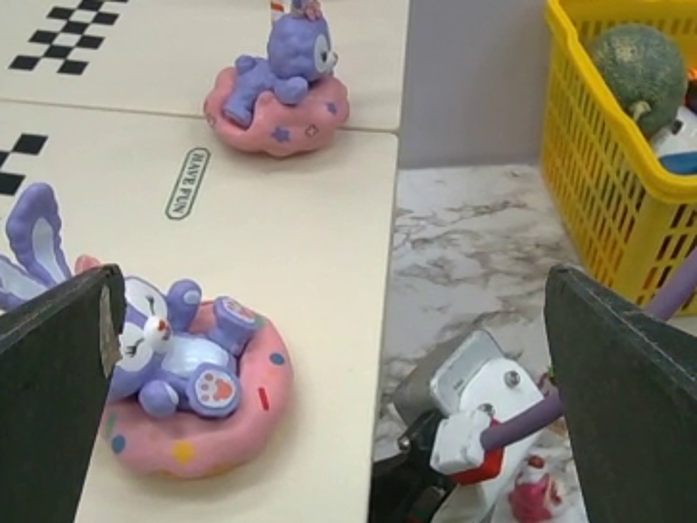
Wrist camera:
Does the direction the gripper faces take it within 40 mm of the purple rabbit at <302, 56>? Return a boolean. false
